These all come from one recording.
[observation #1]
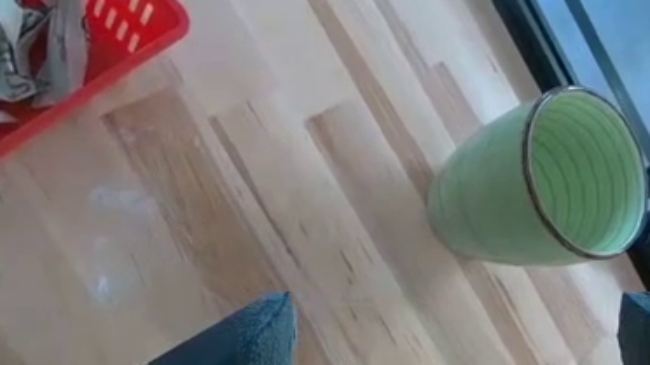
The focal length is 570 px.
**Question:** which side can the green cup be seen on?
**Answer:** right

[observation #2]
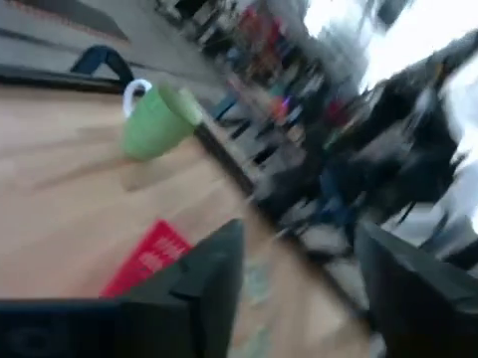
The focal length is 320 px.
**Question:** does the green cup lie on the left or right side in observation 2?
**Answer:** left

